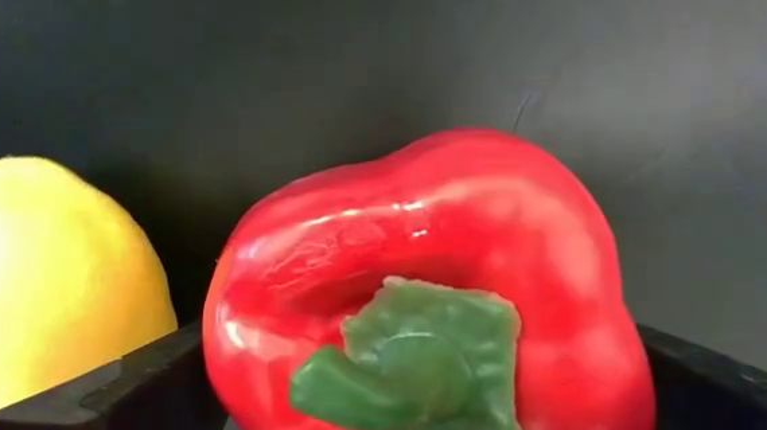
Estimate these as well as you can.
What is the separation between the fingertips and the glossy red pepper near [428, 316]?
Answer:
Close to 4.3 centimetres.
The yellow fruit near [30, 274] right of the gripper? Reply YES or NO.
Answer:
NO
